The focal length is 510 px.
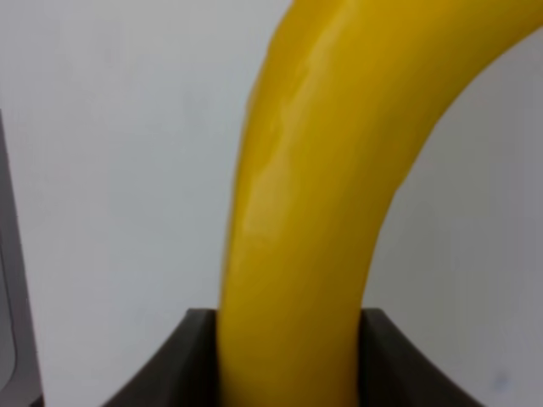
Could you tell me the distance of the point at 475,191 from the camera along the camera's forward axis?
223 millimetres

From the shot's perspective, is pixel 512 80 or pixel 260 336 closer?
pixel 260 336

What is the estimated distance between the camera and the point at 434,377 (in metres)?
0.086

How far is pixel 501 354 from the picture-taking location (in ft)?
0.755

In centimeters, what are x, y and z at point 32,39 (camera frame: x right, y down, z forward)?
(-10.3, -7.3, 22.4)

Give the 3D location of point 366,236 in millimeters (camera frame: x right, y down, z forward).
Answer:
(18, 6, 97)

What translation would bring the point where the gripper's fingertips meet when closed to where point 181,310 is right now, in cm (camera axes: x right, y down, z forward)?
(-4.6, 1.7, 11.6)

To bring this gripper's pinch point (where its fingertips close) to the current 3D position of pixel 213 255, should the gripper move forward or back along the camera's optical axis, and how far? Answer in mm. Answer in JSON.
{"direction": "forward", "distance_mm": 114}

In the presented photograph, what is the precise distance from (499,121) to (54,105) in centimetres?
19.2

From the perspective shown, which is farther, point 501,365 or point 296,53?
point 501,365

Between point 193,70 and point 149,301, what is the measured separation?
0.105 meters

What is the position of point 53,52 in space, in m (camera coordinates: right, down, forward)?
(-0.094, -0.067, 0.224)

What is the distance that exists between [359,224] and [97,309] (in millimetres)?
177

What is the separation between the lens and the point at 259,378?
99 mm

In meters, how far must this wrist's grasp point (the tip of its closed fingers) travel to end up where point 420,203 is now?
0.125

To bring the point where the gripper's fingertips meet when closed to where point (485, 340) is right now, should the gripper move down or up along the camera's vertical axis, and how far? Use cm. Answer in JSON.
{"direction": "down", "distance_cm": 2.9}

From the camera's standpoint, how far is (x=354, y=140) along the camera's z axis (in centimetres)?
8.9

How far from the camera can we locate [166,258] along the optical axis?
0.233 meters

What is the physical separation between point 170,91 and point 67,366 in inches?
5.35

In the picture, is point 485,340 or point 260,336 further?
point 485,340

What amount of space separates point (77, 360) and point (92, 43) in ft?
0.472

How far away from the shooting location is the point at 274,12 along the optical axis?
215 millimetres

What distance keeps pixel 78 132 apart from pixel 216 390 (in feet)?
0.517

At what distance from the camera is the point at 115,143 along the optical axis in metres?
0.227

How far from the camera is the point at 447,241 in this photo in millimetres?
226
